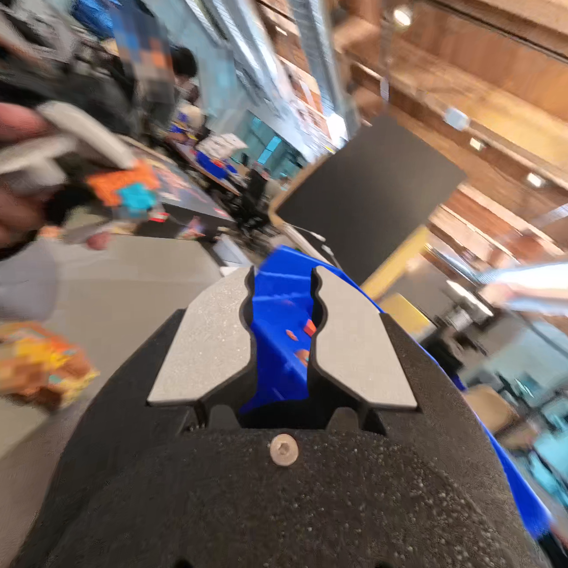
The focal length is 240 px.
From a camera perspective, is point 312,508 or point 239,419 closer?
point 312,508

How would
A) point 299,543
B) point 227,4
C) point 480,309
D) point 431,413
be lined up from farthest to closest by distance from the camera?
point 227,4 > point 480,309 > point 431,413 > point 299,543

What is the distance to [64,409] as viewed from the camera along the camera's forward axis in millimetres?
167

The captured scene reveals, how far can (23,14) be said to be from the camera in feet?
9.944

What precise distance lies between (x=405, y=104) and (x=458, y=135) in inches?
40.05

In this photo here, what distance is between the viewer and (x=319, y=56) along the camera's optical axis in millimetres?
3052

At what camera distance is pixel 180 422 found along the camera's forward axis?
5.8 centimetres

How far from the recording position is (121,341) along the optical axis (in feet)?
0.771

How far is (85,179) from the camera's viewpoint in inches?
7.08

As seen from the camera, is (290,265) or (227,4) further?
(227,4)

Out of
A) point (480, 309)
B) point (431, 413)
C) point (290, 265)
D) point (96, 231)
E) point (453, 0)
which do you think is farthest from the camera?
point (453, 0)

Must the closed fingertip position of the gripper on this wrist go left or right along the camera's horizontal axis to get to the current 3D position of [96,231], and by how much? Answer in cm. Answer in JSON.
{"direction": "left", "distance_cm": 13.0}

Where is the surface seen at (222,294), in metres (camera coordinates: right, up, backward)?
(-0.026, -0.004, -0.102)

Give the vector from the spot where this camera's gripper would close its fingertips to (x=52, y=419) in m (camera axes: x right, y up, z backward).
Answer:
(-0.154, -0.099, -0.014)

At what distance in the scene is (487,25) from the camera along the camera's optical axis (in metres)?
2.192

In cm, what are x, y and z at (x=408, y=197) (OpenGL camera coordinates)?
(29.8, 20.8, -57.0)

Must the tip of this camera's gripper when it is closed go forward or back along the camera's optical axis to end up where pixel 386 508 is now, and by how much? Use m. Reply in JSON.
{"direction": "back", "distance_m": 0.102}

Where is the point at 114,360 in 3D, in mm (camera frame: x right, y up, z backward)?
(-155, -70, -217)

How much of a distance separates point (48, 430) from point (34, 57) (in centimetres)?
193.6

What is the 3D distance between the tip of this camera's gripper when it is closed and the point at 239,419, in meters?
0.114

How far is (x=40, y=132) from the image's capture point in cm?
13.7

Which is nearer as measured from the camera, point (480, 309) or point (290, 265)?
point (290, 265)

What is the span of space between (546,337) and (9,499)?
288.72 inches

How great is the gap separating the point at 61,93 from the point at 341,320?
28.6cm

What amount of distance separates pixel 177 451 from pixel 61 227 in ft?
0.695

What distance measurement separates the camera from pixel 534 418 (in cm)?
48.0

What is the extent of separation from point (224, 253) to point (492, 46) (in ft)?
11.894
